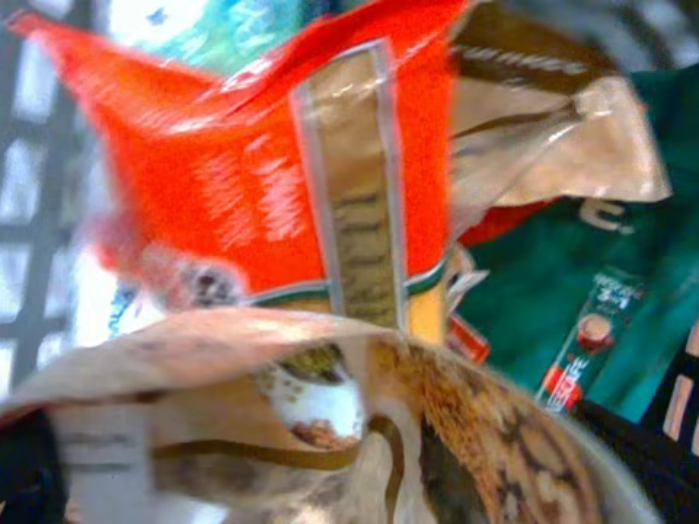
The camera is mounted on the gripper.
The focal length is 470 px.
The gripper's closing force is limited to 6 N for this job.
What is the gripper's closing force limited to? The closing force is limited to 6 N.
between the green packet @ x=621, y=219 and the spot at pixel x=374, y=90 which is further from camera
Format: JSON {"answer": "green packet @ x=621, y=219"}
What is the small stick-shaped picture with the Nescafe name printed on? It is printed on the dark green packaging at the right.
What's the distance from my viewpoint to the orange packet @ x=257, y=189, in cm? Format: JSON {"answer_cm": 11.1}
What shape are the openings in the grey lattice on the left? Roughly rectangular
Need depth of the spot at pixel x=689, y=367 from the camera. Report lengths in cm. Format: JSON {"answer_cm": 18.8}
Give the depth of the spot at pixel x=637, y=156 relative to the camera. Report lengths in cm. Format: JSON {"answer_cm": 15.7}
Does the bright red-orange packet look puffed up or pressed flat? It looks puffed up, with a crinkled, shiny surface.
